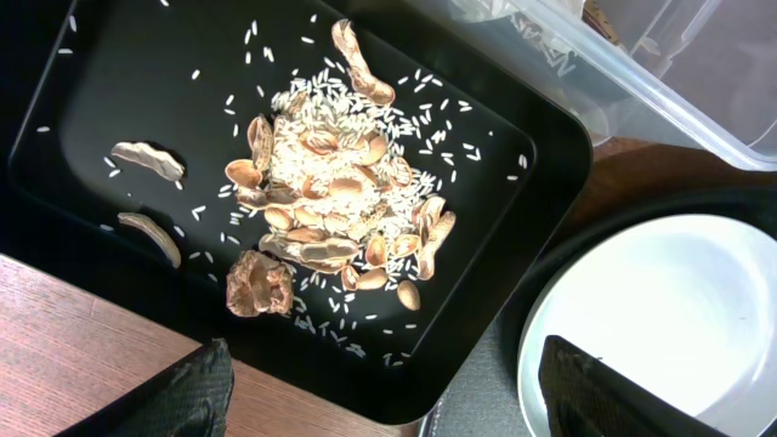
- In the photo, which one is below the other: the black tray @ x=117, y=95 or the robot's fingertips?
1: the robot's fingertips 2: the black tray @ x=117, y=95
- 1
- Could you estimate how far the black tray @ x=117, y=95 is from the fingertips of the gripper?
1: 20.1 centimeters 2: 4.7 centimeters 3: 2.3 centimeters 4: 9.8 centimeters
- 1
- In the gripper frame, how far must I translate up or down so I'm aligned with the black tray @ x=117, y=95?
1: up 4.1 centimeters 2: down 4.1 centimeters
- 1
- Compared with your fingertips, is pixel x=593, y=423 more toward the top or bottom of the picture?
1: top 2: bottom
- 2
